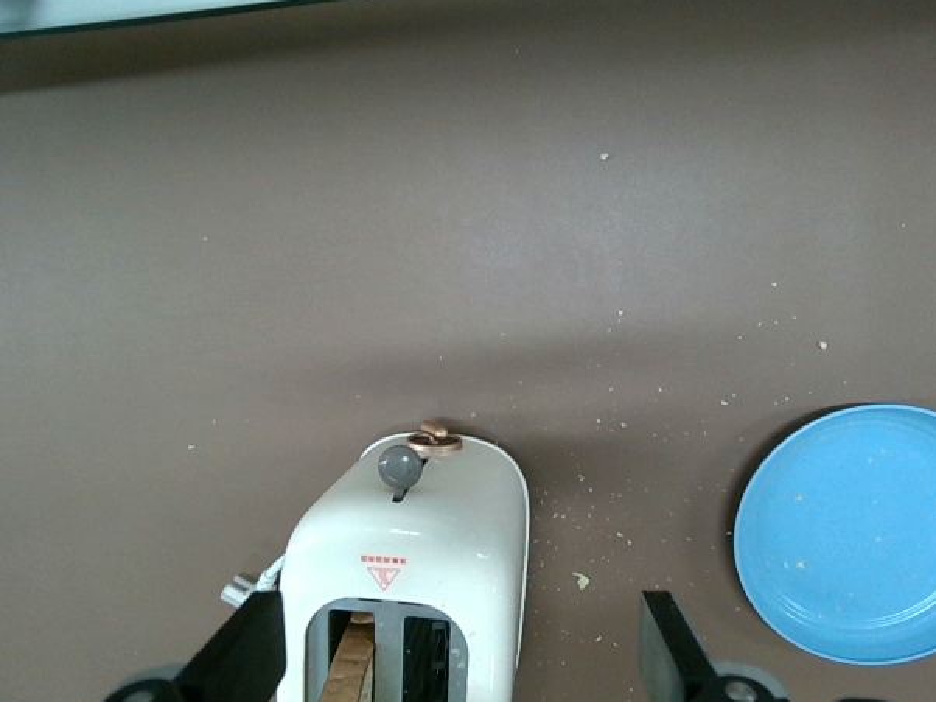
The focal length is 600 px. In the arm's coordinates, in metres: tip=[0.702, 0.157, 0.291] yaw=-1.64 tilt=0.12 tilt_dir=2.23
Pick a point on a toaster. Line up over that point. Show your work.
Toaster: at (442, 531)
Spot straight below the gripper: (524, 391)
Error right in the image ≈ -0.035 m
Error up in the image ≈ -0.044 m
Image right, in the arm's axes = (cos(yaw), sin(yaw)) = (cos(-1.64), sin(-1.64)) = (-0.069, -0.998)
Image up, in the arm's axes = (-sin(yaw), cos(yaw)) = (0.998, -0.069)
Move = error right × image right + error up × image up = -0.035 × (-0.069, -0.998) + (-0.044) × (0.998, -0.069) = (-0.041, 0.038) m
Goal = tip + move = (0.702, 0.157) + (-0.041, 0.038) = (0.661, 0.195) m
Distance to move = √((-0.041)² + 0.038²) = 0.056 m
Lined up before the move (within 0.02 m)? 0.056 ≥ 0.02, so no
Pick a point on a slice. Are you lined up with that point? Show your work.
Slice: at (350, 687)
Spot straight below the gripper: (524, 391)
Error right in the image ≈ -0.077 m
Error up in the image ≈ -0.113 m
Image right, in the arm's axes = (cos(yaw), sin(yaw)) = (cos(-1.64), sin(-1.64)) = (-0.069, -0.998)
Image up, in the arm's axes = (-sin(yaw), cos(yaw)) = (0.998, -0.069)
Move = error right × image right + error up × image up = -0.077 × (-0.069, -0.998) + (-0.113) × (0.998, -0.069) = (-0.107, 0.085) m
Goal = tip + move = (0.702, 0.157) + (-0.107, 0.085) = (0.595, 0.242) m
Distance to move = √((-0.107)² + 0.085²) = 0.137 m
Lined up (within 0.02 m)? 0.137 ≥ 0.02, so no
